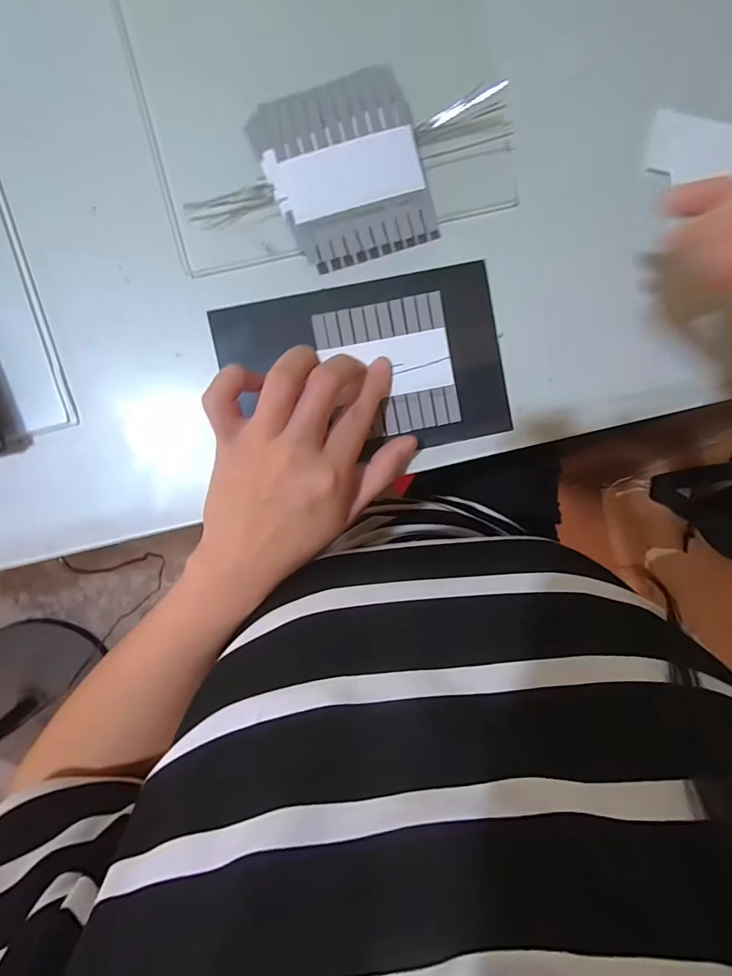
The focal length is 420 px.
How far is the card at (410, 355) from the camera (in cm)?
26.1
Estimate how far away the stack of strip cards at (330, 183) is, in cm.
24.8
